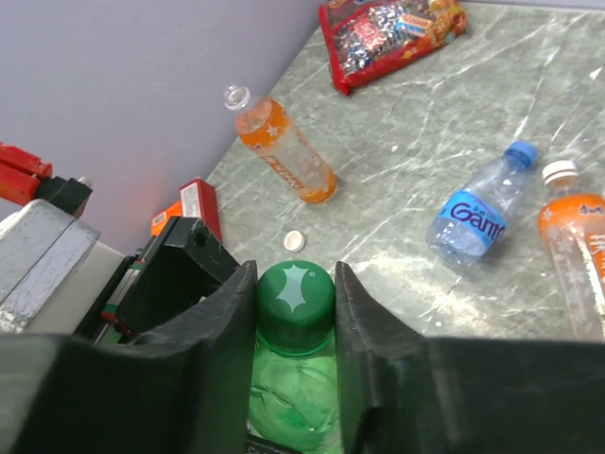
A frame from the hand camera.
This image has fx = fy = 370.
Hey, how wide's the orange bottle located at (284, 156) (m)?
Roughly 0.056 meters
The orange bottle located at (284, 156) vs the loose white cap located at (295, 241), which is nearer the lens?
The orange bottle
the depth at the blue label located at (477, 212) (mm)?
Roughly 384 millimeters
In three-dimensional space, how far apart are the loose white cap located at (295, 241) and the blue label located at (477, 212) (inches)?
Roughly 10.6 inches
